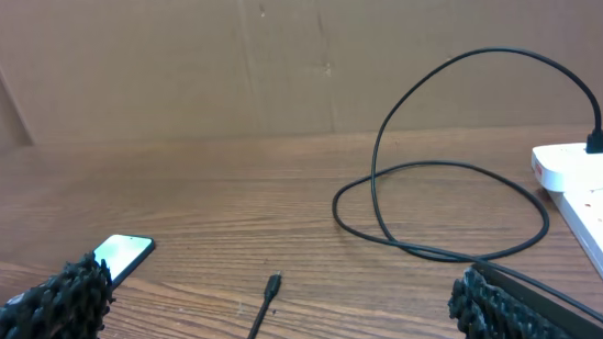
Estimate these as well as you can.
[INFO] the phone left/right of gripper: left
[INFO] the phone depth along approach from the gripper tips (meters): 0.269
